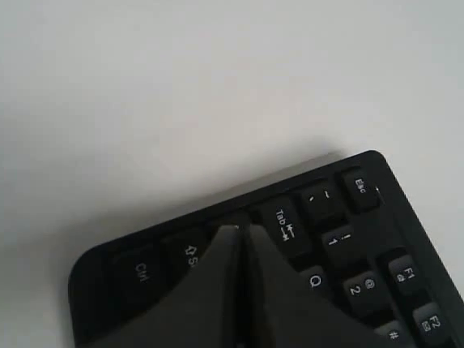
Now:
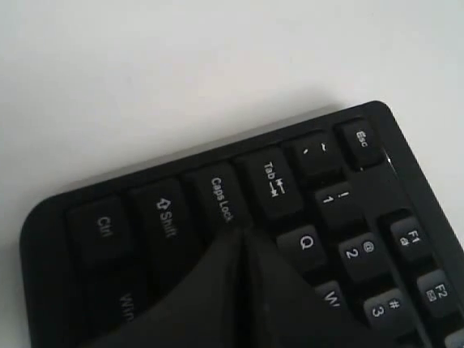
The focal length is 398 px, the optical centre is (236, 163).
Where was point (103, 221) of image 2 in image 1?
[140, 267]
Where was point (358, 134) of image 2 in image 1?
[357, 181]
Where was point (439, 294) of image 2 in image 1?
[433, 325]
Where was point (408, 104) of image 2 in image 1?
[401, 149]
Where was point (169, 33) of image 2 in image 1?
[188, 94]
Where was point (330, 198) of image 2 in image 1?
[335, 240]
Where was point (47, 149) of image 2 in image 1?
[87, 202]
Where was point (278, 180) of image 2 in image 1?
[288, 225]
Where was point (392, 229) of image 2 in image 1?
[390, 266]
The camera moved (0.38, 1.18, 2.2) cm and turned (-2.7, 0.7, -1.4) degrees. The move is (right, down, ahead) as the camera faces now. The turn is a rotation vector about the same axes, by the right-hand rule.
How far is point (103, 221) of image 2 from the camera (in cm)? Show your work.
Same point in image 1: (140, 267)
Lens distortion: small
Without the rotation = (140, 267) rotated by (2.7, -0.7, 1.4) degrees = (134, 245)
Disparity in x = 134 - 103 = 31 px
Pixels from centre = 134 - 236 = -102 px
Depth = (focal length * move right - pixels from centre * move ahead) / disparity = (398 * 0.38 - (-102) * 2.2) / 31 = (151.24 - (-224.4)) / 31 = 375.64 / 31 = 12.1 cm
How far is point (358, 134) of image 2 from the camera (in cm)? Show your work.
Same point in image 1: (357, 181)
Lens distortion: small
Without the rotation = (357, 181) rotated by (2.7, -0.7, 1.4) degrees = (351, 165)
Disparity in y = 165 - 134 = 31 px
Pixels from centre = 165 - 163 = 2 px
Depth = (focal length * move down - pixels from centre * move ahead) / disparity = (398 * 1.18 - 2 * 2.2) / 31 = (469.64 - 4.4) / 31 = 465.24 / 31 = 15.0 cm
